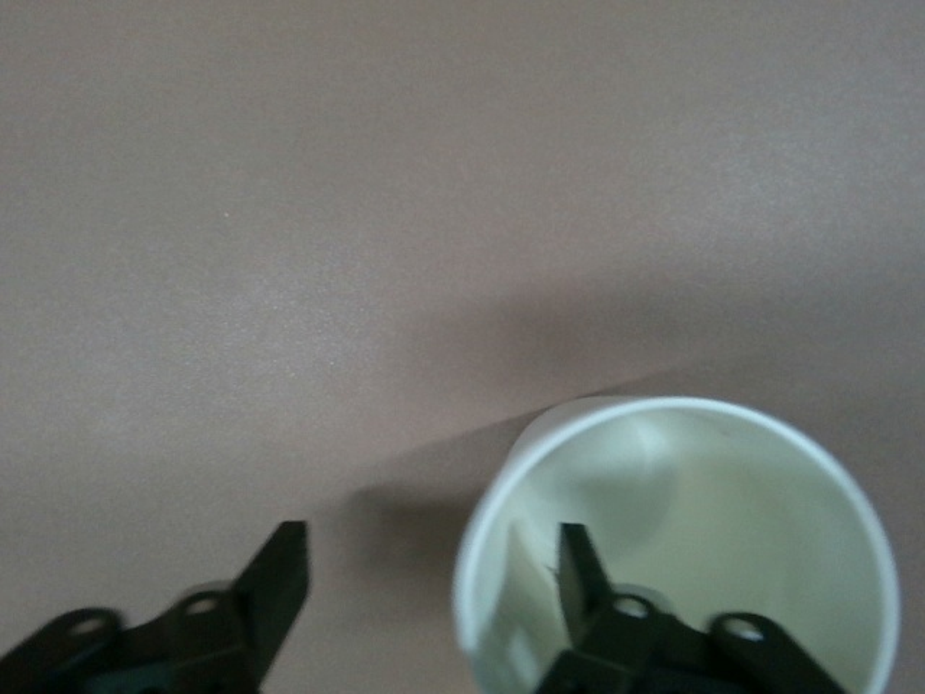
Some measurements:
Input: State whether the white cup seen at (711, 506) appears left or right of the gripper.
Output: right
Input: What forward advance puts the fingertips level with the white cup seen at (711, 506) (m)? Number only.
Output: 0.009
